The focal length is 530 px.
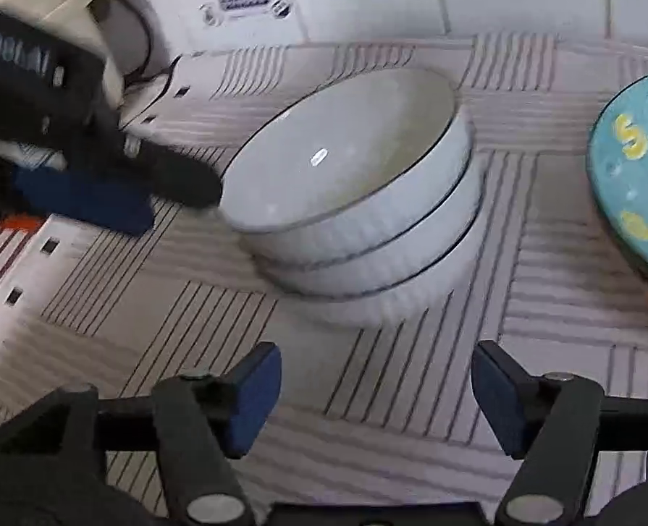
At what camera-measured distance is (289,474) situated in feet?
0.78

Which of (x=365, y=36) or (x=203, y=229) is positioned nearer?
(x=203, y=229)

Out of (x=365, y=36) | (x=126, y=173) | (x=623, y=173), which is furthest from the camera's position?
(x=365, y=36)

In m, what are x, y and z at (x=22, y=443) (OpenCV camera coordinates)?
(-0.050, 0.030, 0.076)

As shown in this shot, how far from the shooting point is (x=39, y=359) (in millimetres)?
354

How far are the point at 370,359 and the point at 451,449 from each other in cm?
6.5

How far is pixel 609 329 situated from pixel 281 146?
191mm

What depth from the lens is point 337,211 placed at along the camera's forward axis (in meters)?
0.19

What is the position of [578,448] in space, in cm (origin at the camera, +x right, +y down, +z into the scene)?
(3.5, 2.7, 6.7)

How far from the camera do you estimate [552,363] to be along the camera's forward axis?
23.0cm

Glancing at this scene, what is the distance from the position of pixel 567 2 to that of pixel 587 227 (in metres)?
0.24

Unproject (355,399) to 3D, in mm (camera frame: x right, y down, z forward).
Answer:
(15, 65, 253)

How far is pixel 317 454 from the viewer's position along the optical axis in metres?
0.24

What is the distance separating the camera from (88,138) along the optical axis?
13.1cm

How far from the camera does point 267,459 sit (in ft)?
0.80

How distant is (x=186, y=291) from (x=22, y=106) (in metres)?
0.24

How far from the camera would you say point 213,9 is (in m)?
0.55

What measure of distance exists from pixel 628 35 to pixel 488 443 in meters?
0.38

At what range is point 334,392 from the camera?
25.9 cm

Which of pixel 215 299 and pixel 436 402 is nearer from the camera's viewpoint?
pixel 436 402

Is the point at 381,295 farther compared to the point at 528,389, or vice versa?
the point at 381,295

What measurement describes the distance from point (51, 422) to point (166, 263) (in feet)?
0.99

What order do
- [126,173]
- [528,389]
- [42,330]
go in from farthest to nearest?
[42,330]
[126,173]
[528,389]
